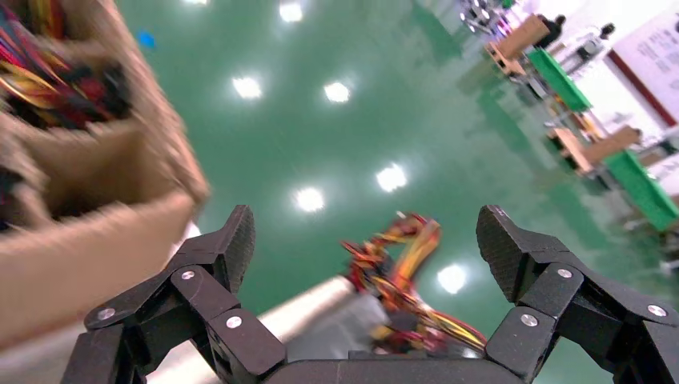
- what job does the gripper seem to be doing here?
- sorting bundles of cables
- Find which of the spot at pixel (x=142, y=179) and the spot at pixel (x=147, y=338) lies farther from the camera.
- The spot at pixel (x=142, y=179).
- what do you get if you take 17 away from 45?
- 45 minus 17 is 28.
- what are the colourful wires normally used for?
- carrying electricity or signals
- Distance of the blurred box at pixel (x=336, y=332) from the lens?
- 316mm.
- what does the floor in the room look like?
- shiny and green
